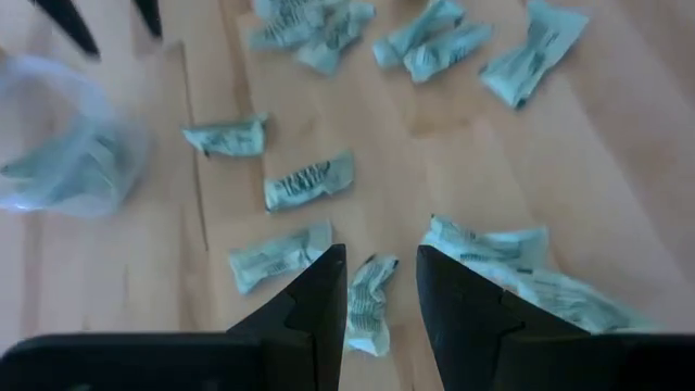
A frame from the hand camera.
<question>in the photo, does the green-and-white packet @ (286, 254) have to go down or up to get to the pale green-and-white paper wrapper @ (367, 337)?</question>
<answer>down</answer>
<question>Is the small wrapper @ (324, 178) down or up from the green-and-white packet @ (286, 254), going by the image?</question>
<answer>up</answer>
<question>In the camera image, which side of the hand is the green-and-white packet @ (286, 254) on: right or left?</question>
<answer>left</answer>
